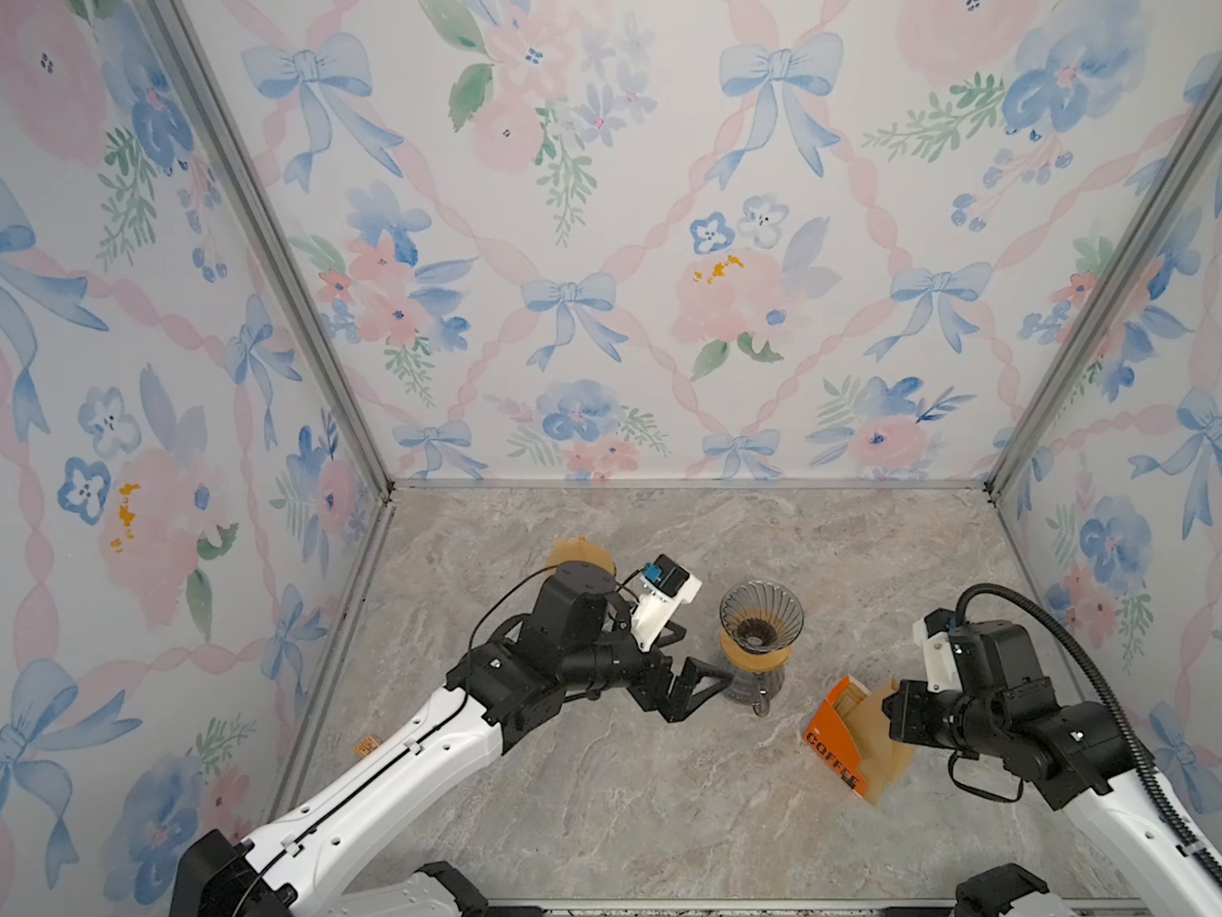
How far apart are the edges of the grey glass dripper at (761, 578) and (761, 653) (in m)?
0.107
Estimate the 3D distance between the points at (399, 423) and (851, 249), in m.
0.815
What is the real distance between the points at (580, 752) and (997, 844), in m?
0.560
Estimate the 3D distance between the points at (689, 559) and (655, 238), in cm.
51.2
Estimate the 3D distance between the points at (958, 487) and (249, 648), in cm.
124.4
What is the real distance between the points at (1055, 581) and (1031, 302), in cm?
46.8
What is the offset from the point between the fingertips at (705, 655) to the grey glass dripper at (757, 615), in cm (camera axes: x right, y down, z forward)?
8.7, -2.7, 17.9
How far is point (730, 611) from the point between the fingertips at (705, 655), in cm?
15.6
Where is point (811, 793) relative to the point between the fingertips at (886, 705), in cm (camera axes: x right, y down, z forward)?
-6.9, 14.1, 9.2
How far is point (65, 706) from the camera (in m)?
0.583
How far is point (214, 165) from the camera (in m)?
0.807
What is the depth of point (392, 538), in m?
1.175
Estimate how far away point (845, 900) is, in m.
0.794
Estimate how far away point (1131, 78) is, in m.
0.781
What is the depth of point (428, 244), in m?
0.933
